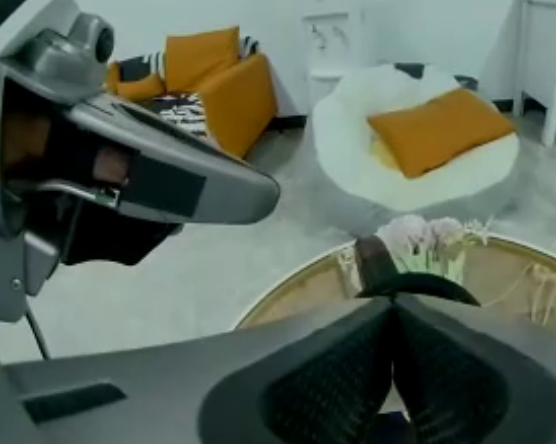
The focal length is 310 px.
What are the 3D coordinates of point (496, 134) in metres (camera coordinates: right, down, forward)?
(0.828, -0.314, 0.942)

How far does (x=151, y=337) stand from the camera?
1099 millimetres

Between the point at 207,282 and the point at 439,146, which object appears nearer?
the point at 439,146

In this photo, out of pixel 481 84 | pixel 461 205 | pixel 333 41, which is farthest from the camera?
pixel 481 84

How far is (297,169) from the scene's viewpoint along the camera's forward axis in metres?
1.618

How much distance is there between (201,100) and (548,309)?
55.27 inches

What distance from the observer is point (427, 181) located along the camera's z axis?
955 mm

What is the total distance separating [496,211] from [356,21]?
1.021 metres

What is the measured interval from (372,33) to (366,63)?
231mm

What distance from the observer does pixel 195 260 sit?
51.99 inches

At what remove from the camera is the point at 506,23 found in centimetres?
111.0

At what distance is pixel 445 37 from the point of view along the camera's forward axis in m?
1.297

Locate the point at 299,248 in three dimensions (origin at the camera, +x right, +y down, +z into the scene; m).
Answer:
(0.078, 0.100, 1.202)

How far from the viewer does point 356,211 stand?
103.3 cm

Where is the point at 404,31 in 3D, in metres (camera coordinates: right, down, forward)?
(0.637, -1.043, 1.359)

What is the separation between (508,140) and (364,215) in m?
0.664

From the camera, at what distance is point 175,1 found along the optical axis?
1.659 m

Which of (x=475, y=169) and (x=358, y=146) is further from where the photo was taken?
(x=358, y=146)

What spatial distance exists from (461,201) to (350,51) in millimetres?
874

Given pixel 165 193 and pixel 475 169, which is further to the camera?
pixel 475 169

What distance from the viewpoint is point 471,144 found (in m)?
0.959

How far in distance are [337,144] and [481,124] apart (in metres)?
0.603

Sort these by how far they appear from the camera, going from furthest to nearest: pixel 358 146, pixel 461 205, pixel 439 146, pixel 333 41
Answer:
pixel 333 41
pixel 358 146
pixel 439 146
pixel 461 205
